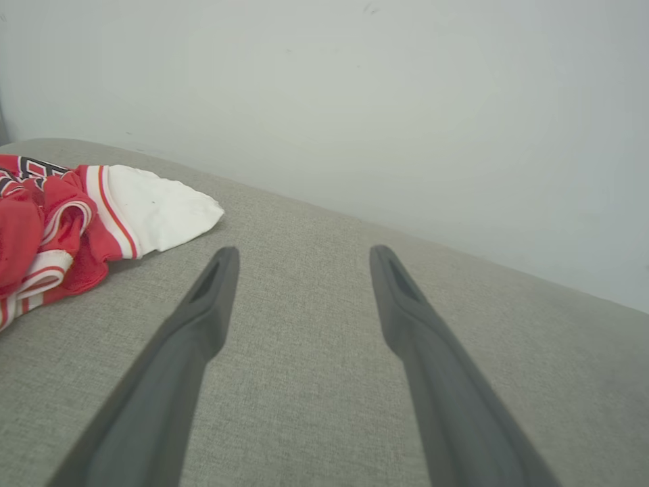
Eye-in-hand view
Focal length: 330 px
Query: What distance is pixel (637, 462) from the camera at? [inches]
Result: 10.4
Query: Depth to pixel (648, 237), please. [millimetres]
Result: 655
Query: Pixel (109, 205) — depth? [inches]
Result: 11.6
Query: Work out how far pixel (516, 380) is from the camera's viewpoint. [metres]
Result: 0.297
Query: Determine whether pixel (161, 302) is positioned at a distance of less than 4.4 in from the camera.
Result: No
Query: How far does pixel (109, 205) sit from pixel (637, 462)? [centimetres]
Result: 50.7
